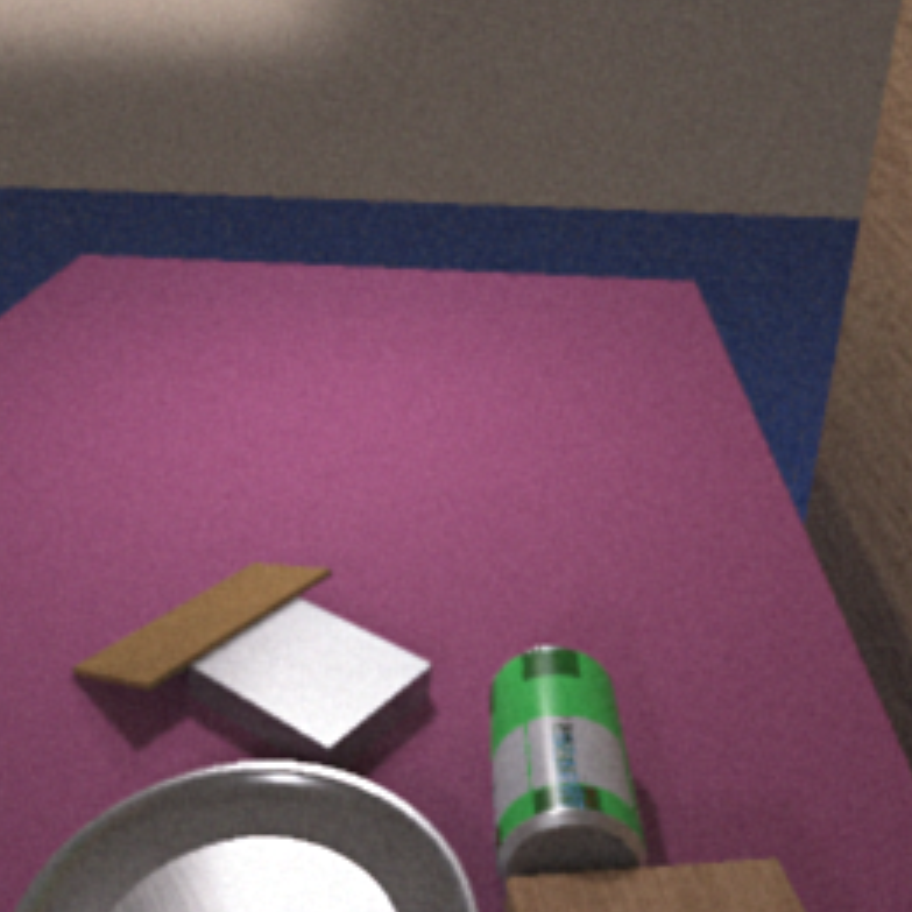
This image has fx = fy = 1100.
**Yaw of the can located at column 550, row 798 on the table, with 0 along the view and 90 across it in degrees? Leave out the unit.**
1

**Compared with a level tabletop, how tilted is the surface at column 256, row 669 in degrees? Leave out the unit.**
0

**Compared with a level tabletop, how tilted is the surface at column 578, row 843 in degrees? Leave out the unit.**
89

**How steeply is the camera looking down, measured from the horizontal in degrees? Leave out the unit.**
27

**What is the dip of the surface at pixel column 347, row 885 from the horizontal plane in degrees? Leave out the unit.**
1

